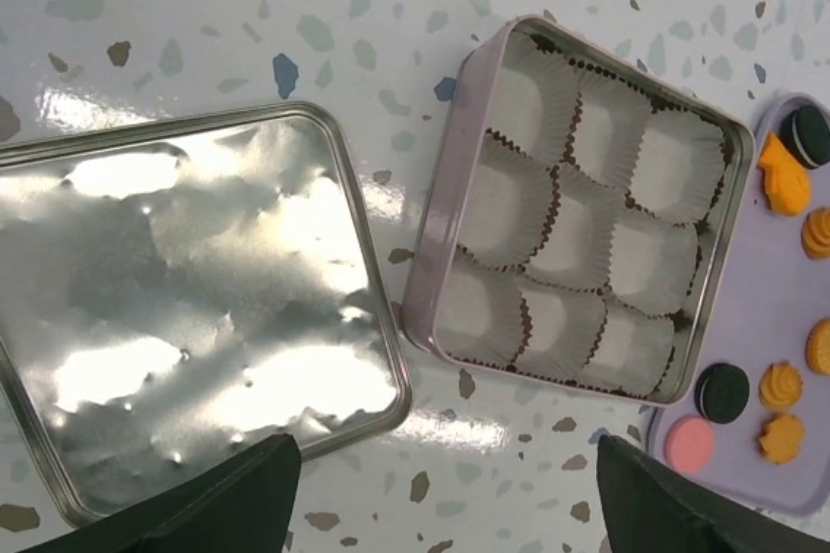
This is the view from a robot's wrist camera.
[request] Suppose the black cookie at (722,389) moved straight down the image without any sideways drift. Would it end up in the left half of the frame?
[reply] no
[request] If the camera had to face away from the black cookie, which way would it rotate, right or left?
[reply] left
